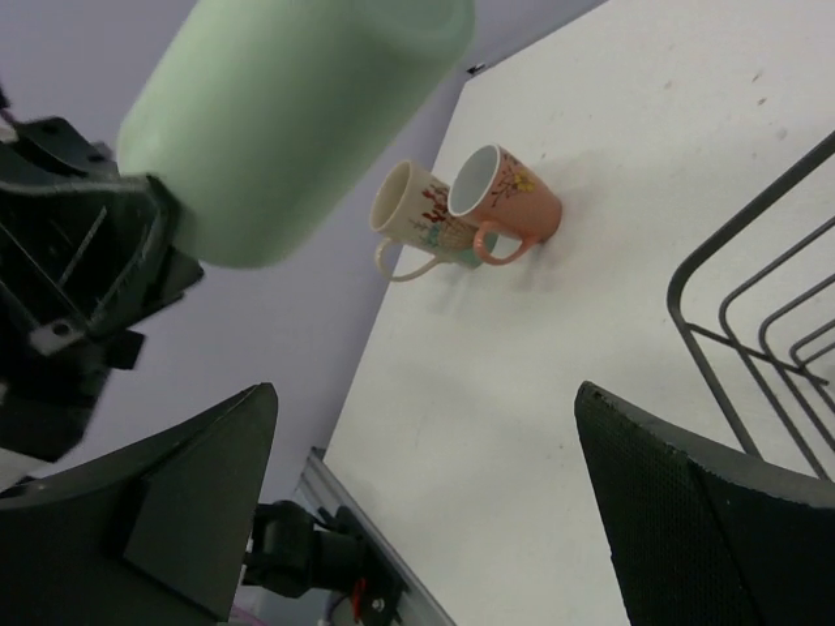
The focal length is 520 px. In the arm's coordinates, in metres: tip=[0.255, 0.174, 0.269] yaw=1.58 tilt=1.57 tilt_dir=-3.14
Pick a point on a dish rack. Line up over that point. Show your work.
Dish rack: at (796, 384)
Where the gripper would land: right of the picture
Offset right in the picture ≈ 0.019 m, ignoring height (the point only appears left of the landing spot because of the viewpoint)
Offset up in the picture ≈ 0.082 m
Picture right, in the arm's axes = (cos(yaw), sin(yaw)) = (cos(1.58), sin(1.58)) = (-0.009, 1.000)
Picture up, in the arm's axes = (-sin(yaw), cos(yaw)) = (-1.000, -0.009)
Move = offset right * picture right + offset up * picture up = 0.019 * (-0.009, 1.000) + 0.082 * (-1.000, -0.009) = (-0.082, 0.018) m
Goal = tip + move = (0.255, 0.174) + (-0.082, 0.018) = (0.173, 0.192) m
Distance to move = sqrt((-0.082)^2 + 0.018^2) = 0.084 m
Lined up before moving (within 0.02 m)? 0.084 >= 0.02, so no
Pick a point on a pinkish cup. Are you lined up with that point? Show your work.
Pinkish cup: at (497, 194)
Where the gripper would land: right of the picture
Offset right in the picture ≈ -0.103 m
Offset up in the picture ≈ 0.324 m
Picture right, in the arm's axes = (cos(yaw), sin(yaw)) = (cos(1.58), sin(1.58)) = (-0.009, 1.000)
Picture up, in the arm's axes = (-sin(yaw), cos(yaw)) = (-1.000, -0.009)
Move = offset right * picture right + offset up * picture up = -0.103 * (-0.009, 1.000) + 0.324 * (-1.000, -0.009) = (-0.323, -0.106) m
Goal = tip + move = (0.255, 0.174) + (-0.323, -0.106) = (-0.068, 0.068) m
Distance to move = sqrt((-0.323)^2 + (-0.106)^2) = 0.340 m
Lined up (within 0.02 m)? 0.340 >= 0.02, so no
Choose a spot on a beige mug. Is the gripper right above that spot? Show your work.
Beige mug: at (410, 214)
Where the gripper would land: right of the picture
Offset right in the picture ≈ -0.207 m
Offset up in the picture ≈ 0.378 m
Picture right, in the arm's axes = (cos(yaw), sin(yaw)) = (cos(1.58), sin(1.58)) = (-0.009, 1.000)
Picture up, in the arm's axes = (-sin(yaw), cos(yaw)) = (-1.000, -0.009)
Move = offset right * picture right + offset up * picture up = -0.207 * (-0.009, 1.000) + 0.378 * (-1.000, -0.009) = (-0.376, -0.210) m
Goal = tip + move = (0.255, 0.174) + (-0.376, -0.210) = (-0.121, -0.036) m
Distance to move = sqrt((-0.376)^2 + (-0.210)^2) = 0.431 m
Lined up (within 0.02 m)? 0.431 >= 0.02, so no
